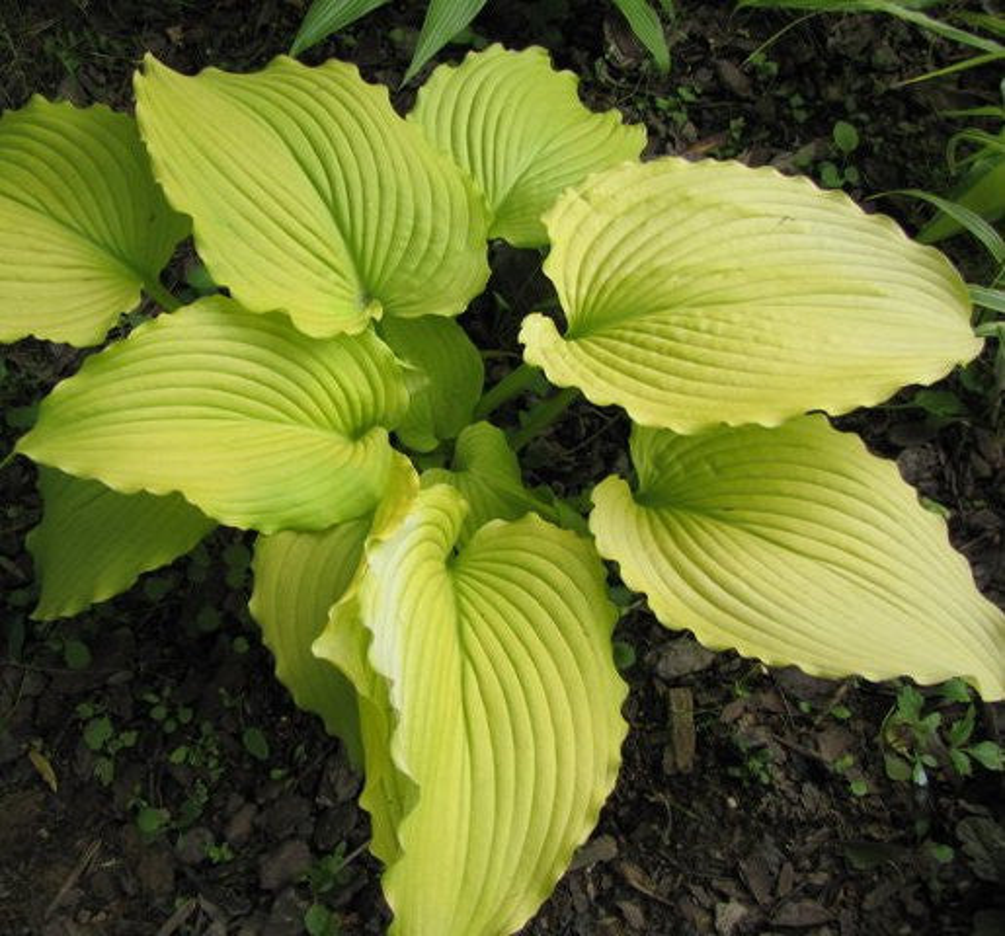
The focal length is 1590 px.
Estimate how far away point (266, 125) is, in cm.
82.1
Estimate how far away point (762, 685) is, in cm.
92.5
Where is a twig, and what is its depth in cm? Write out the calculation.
Pixel: (73, 876)
Opposite edges: (43, 917), (100, 839)
Size in pixels = sqrt((100 - 43)^2 + (917 - 839)^2) = 97 px
Actual size ≈ 5.3 cm
Distance = focal length * actual size / size in pixels = 1590 * 5.3 / 97 = 86.9 cm
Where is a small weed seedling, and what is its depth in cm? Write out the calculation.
Pixel: (933, 738)
Opposite edges: (881, 732), (1000, 745)
Size in pixels = sqrt((1000 - 881)^2 + (745 - 732)^2) = 120 px
Actual size ≈ 6.8 cm
Distance = focal length * actual size / size in pixels = 1590 * 6.8 / 120 = 90.1 cm
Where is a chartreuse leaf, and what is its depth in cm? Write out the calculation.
Pixel: (740, 299)
Opposite edges: (549, 275), (966, 318)
Size in pixels = sqrt((966 - 549)^2 + (318 - 275)^2) = 419 px
Actual size ≈ 21.0 cm
Distance = focal length * actual size / size in pixels = 1590 * 21.0 / 419 = 79.7 cm
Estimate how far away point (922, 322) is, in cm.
78.6
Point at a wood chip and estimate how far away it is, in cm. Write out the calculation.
Pixel: (682, 732)
Opposite edges: (680, 773), (682, 687)
Size in pixels = sqrt((682 - 680)^2 + (773 - 687)^2) = 86 px
Actual size ≈ 4.9 cm
Distance = focal length * actual size / size in pixels = 1590 * 4.9 / 86 = 90.6 cm
